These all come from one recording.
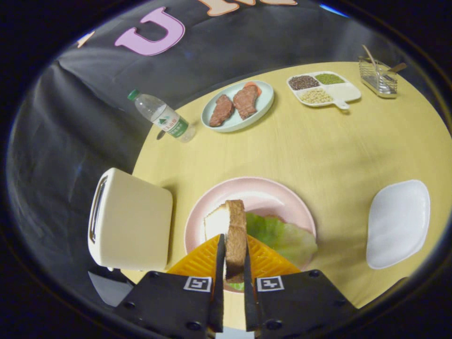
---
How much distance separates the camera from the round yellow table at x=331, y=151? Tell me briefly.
Around 21.2cm.
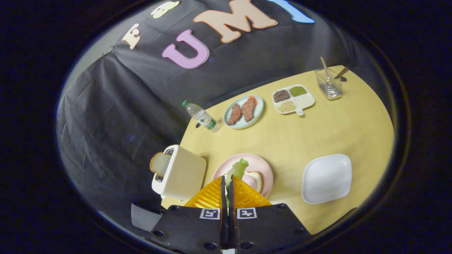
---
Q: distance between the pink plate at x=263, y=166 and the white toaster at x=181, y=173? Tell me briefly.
~26.8cm
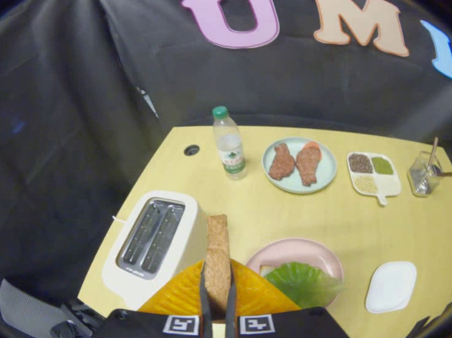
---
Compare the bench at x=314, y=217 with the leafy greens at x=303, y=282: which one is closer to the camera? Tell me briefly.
It's the leafy greens.
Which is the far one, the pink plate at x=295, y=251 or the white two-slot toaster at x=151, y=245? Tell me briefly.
the pink plate
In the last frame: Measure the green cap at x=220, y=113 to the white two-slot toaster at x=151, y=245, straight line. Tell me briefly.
I get 31.9cm.
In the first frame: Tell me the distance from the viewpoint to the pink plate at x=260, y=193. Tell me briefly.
I'd estimate 22.7cm.
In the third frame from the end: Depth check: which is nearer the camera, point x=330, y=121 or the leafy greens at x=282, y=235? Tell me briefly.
The leafy greens at x=282, y=235 is closer to the camera.
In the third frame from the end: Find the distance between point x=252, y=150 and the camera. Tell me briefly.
Roughly 30.2cm.
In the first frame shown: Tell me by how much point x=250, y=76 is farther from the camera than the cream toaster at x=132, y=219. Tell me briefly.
I'd say 32.7cm.
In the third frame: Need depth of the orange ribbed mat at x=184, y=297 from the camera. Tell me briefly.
8.2cm, roughly.
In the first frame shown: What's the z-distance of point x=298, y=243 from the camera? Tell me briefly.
Roughly 15.4cm.
